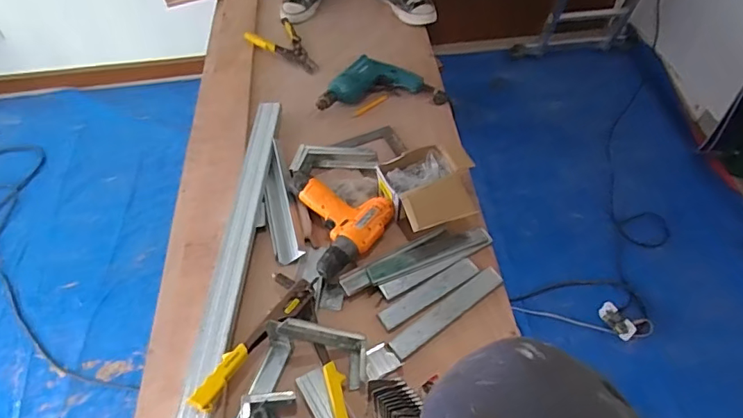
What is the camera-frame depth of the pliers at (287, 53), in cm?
134.3
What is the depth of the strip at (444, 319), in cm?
84.3
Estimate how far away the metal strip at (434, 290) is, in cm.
86.8
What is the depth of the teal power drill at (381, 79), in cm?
119.8
